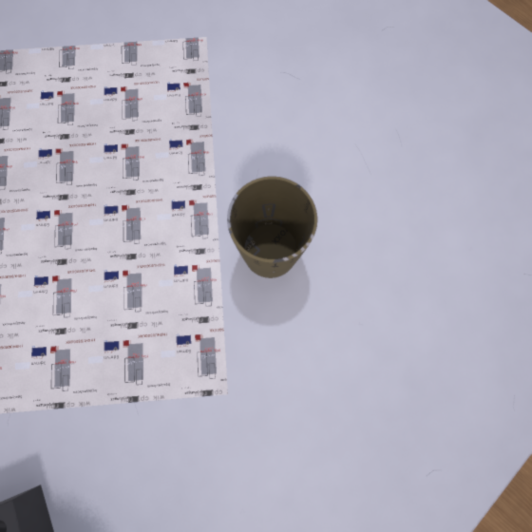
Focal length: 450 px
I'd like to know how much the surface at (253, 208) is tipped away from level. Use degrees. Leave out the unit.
85
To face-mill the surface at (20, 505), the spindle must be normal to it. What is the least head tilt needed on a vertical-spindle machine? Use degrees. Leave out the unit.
90
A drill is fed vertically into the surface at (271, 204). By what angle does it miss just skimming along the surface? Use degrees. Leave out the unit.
5
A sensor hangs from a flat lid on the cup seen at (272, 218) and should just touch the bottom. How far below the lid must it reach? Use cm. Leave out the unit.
7.0
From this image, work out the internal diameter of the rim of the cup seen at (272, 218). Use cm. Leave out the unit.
5.0
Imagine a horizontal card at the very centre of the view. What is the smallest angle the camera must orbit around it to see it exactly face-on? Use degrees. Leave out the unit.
13
